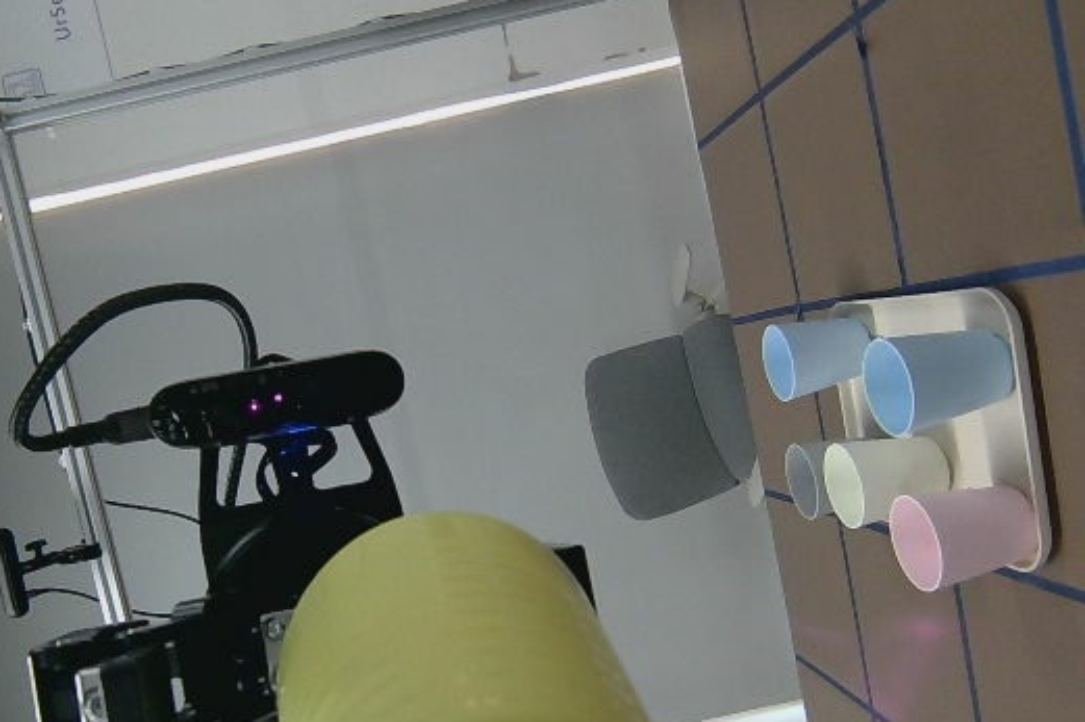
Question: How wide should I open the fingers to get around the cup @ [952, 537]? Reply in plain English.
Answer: The span of the cup @ [952, 537] from edge to edge is 6.6 centimetres.

